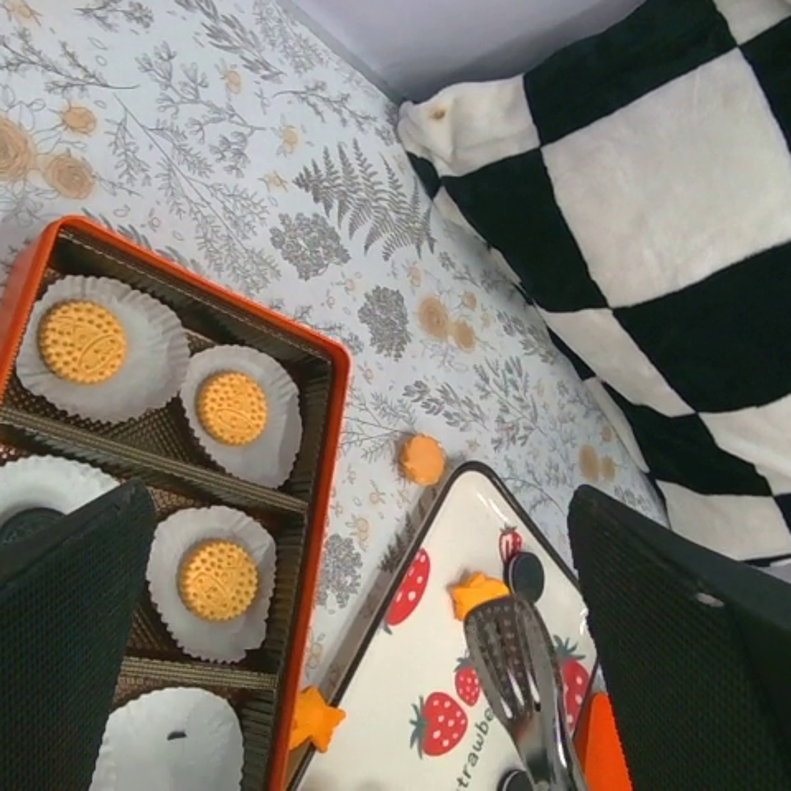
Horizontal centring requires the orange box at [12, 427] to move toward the right.
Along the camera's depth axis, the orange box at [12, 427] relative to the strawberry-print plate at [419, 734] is closer.
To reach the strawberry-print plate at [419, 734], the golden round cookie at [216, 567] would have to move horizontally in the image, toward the right.
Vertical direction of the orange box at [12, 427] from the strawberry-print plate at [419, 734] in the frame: up
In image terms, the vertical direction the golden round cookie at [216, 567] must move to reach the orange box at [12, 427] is up.
